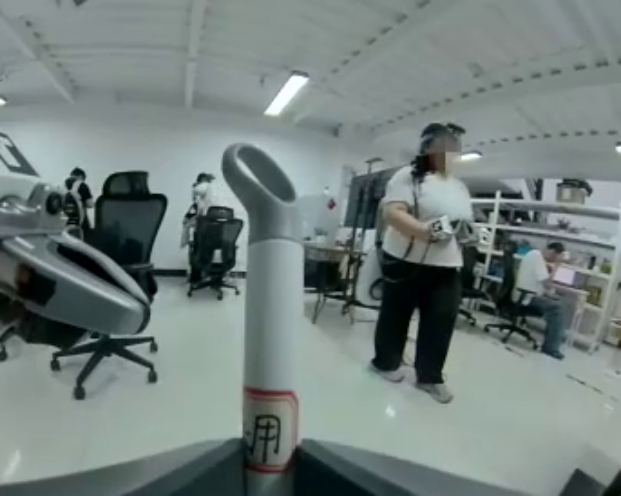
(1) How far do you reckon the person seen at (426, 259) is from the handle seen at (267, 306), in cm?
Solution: 152.9 centimeters
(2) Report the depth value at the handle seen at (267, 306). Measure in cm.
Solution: 10.1 centimeters
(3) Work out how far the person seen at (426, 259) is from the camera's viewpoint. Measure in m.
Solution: 1.482 meters
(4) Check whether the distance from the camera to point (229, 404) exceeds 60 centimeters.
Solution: Yep
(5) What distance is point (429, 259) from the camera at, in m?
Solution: 1.477 meters
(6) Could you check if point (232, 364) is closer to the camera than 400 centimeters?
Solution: Yep
